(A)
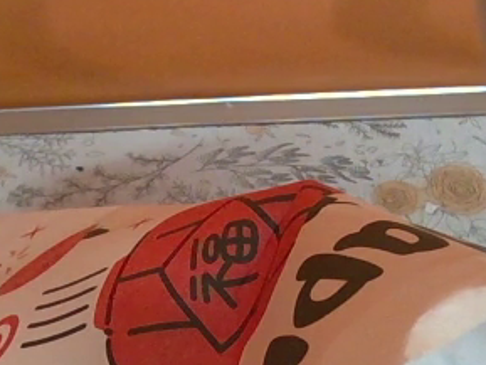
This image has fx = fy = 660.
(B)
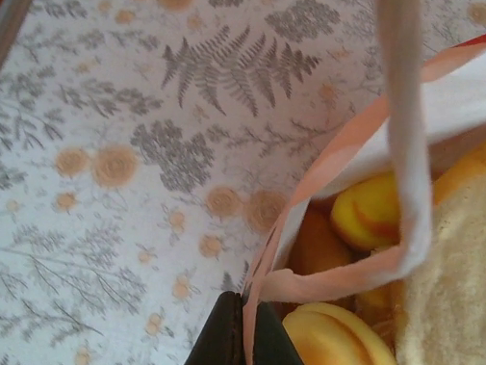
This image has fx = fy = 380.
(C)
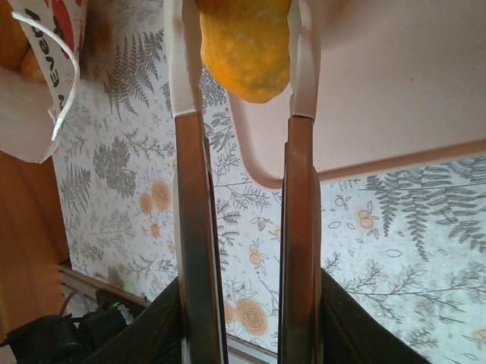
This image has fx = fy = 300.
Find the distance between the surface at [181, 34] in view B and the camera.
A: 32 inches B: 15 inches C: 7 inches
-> B
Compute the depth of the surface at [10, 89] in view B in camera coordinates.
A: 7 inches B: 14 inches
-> B
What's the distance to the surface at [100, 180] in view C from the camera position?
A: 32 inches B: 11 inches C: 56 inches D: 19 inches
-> D
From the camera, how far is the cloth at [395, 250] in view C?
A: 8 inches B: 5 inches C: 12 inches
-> A
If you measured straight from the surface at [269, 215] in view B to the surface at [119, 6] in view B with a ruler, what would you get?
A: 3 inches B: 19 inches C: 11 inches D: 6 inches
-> C
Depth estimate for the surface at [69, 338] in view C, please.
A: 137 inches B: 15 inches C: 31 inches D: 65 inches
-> B
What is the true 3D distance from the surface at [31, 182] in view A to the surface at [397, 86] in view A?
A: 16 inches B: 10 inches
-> B
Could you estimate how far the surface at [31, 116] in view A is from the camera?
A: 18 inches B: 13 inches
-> A
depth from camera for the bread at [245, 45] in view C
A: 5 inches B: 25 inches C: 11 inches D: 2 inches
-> A
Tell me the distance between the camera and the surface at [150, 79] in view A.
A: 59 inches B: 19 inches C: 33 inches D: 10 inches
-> B
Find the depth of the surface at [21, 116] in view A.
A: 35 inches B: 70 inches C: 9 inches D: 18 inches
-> D
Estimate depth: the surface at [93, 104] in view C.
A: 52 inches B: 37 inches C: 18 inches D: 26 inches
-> C
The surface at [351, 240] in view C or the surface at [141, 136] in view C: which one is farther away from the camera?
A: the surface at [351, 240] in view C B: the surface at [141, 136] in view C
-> B
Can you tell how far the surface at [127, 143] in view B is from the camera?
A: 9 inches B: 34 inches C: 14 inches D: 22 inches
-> C
